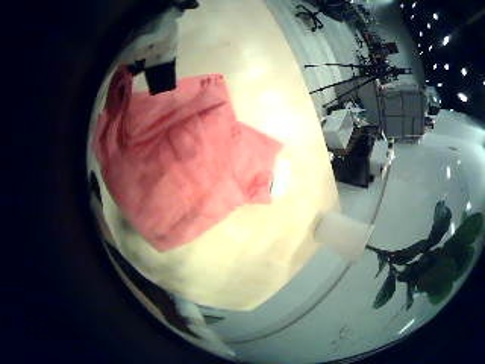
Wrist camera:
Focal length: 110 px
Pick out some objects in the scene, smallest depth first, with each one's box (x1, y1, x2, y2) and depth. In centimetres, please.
1. white box: [370, 141, 390, 176], 91.4 cm
2. white box: [323, 109, 353, 150], 111.1 cm

